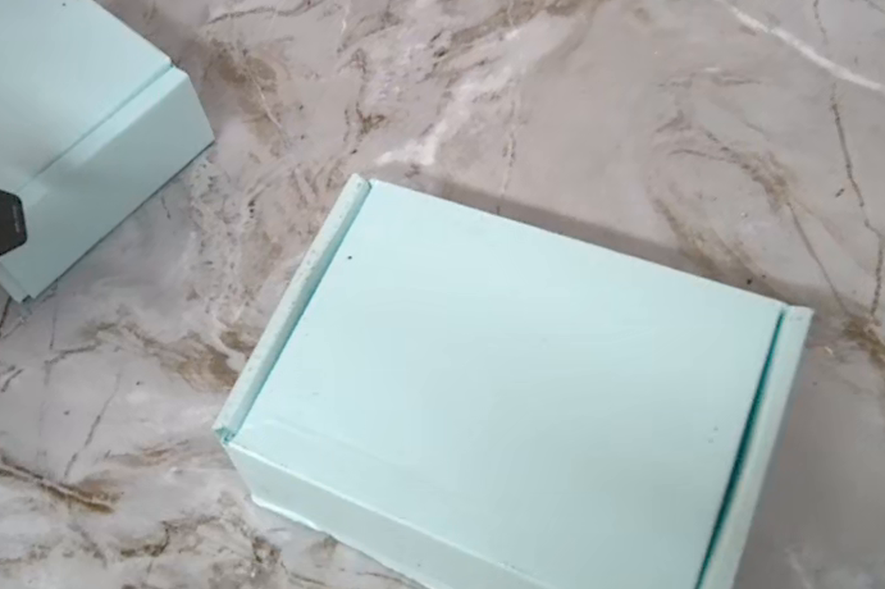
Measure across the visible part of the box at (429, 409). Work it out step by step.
Actual size ≈ 15.6 cm
Endpoints: (252, 356), (753, 508)
Size in the image = sqrt((753 - 252)^2 + (508 - 356)^2) = 524 px
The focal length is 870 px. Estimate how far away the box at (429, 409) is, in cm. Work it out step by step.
Depth = focal length * actual size / size in the image = 870 * 15.6 / 524 = 25.9 cm
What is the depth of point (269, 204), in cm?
36.2
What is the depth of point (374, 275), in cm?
28.7
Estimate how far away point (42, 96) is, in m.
0.349
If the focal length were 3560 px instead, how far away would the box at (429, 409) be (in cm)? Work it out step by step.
Depth = focal length * actual size / size in the image = 3560 * 15.6 / 524 = 106.0 cm
